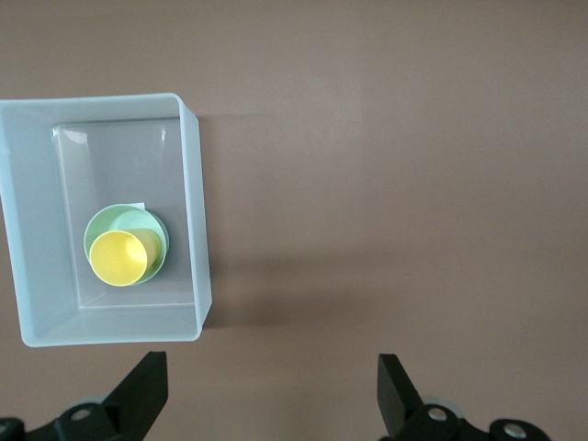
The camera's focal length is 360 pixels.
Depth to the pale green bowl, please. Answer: 0.558 m
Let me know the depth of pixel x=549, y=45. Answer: 0.517 m
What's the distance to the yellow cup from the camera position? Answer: 0.500 m
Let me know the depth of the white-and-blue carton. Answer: I can't see the white-and-blue carton here.
